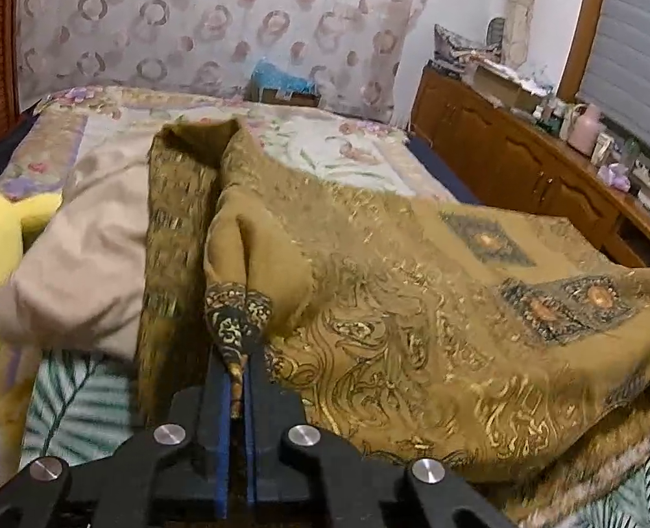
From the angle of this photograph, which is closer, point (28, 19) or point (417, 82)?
point (28, 19)

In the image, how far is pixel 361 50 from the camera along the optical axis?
2.085 metres

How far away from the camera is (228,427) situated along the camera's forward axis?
0.081 meters

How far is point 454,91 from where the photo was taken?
2.076m

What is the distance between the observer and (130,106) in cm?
116.4

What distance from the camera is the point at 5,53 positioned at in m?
0.765

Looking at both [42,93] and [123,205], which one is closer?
[123,205]

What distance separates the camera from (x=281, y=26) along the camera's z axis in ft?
6.187

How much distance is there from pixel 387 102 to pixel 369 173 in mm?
1322

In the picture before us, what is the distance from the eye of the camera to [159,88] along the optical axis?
6.127ft

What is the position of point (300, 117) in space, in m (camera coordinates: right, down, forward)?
(-0.080, -0.557, 1.469)

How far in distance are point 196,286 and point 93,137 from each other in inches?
37.90

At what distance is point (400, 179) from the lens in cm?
126.8

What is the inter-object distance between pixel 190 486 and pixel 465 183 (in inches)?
85.93

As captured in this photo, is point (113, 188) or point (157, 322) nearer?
point (157, 322)

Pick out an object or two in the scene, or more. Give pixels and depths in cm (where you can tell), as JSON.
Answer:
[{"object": "mustard-gold patterned garment", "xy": [410, 316]}, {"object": "beige pillow", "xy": [91, 250], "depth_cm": 21.6}]

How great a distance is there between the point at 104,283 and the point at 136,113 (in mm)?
1171

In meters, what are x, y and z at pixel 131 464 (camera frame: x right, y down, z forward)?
(-0.034, 0.038, 0.062)
